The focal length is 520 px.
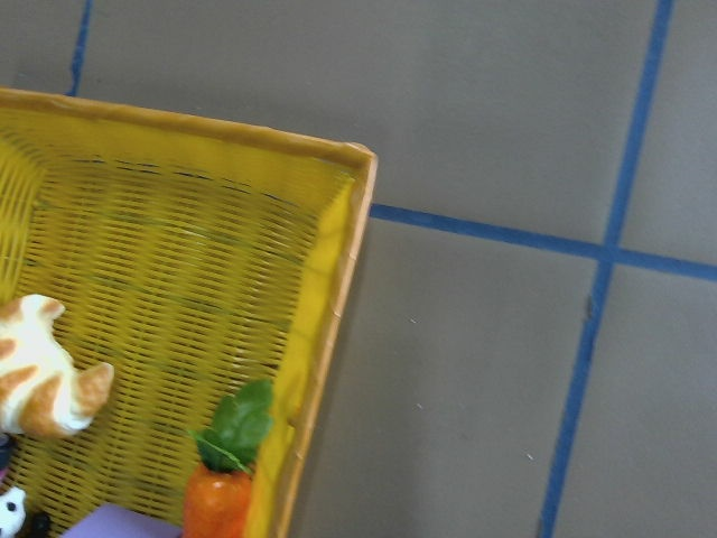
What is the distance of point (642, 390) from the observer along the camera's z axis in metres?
0.333

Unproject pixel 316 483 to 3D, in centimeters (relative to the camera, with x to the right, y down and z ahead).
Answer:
(-3.0, 14.9, 35.7)

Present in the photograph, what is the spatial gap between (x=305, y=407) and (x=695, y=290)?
10.08 inches

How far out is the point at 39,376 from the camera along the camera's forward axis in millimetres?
341

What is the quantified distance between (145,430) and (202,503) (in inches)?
3.02

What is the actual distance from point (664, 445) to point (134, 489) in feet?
1.179

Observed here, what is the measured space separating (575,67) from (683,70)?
0.221ft

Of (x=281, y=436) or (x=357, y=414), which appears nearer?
(x=281, y=436)

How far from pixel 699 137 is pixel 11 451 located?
0.515 meters

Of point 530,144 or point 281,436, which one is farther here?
point 530,144

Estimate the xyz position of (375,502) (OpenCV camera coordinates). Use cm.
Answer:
(1.1, 16.0, 35.2)

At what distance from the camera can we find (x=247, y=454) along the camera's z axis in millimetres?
336

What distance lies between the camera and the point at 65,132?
34.1 cm

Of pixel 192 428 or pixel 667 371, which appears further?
pixel 192 428

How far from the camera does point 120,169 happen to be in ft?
1.224

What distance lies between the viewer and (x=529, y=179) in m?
0.345

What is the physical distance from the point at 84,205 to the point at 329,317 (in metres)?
0.214

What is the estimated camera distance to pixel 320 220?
34.9 centimetres

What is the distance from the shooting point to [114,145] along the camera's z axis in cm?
34.7

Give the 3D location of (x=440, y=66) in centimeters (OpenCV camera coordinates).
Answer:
(5.5, -13.8, 35.5)

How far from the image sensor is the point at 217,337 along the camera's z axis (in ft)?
1.190
